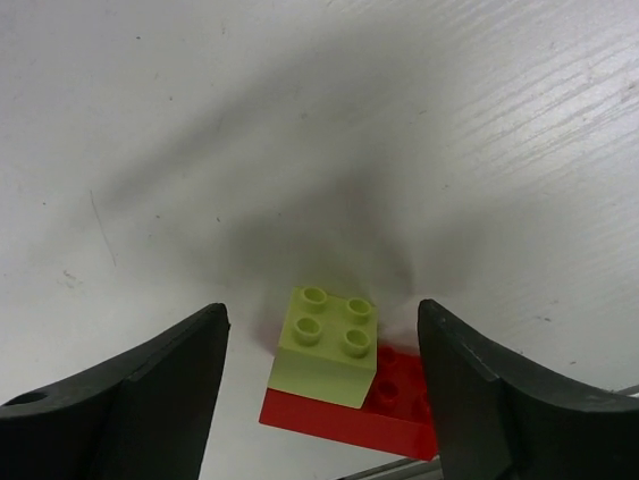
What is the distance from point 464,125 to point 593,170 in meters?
0.042

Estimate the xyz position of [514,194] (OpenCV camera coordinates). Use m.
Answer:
(0.060, -0.014, 0.136)

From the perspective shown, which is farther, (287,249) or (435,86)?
(287,249)

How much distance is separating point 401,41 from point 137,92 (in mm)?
76

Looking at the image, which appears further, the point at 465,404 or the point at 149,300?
the point at 149,300

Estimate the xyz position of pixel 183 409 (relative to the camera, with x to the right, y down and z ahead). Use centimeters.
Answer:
(-3.2, 4.0, 10.4)

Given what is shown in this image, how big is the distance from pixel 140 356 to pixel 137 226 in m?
0.071

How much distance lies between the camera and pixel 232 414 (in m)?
0.204

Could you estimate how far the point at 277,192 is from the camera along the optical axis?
0.474ft

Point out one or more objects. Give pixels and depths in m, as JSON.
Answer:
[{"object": "flat red brick", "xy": [359, 423], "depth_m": 0.147}, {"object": "yellow-green brick", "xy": [327, 345], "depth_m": 0.141}]

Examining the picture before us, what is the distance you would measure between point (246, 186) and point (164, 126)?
0.030 meters

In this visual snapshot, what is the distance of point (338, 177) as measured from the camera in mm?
139

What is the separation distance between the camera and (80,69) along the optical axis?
131mm

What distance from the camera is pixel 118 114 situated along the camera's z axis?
0.449 feet

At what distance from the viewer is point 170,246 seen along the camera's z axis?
16.0cm

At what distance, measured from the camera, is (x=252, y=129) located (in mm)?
135

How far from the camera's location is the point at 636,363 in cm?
16.5

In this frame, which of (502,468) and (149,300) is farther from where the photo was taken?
(149,300)
